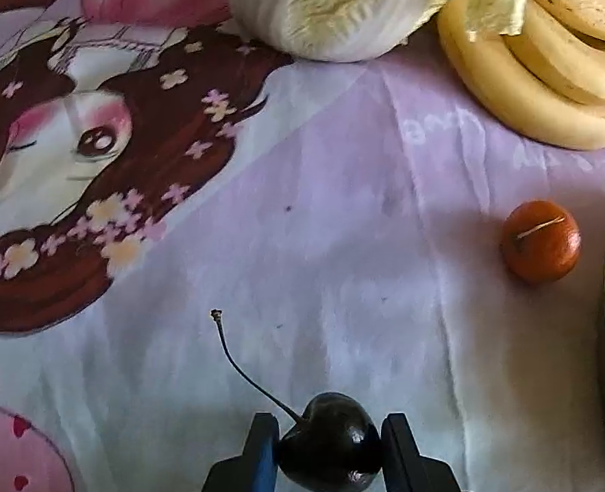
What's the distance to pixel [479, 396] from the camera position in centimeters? 15 cm.
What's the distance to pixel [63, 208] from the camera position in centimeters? 16 cm.
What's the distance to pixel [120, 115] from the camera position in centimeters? 18 cm.
